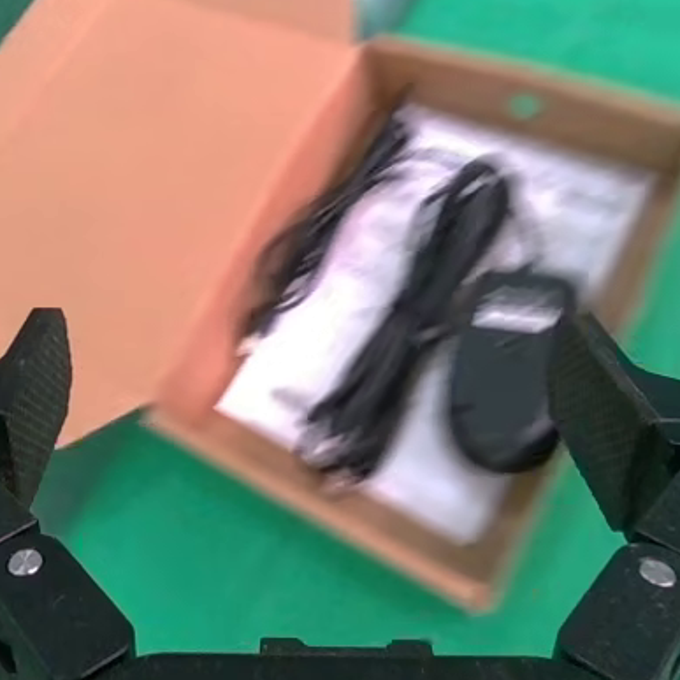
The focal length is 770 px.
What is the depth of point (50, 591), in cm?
8.2
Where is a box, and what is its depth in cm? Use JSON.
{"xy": [174, 102], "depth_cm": 45.1}
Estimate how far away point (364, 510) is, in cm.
36.2
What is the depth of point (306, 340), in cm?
40.6
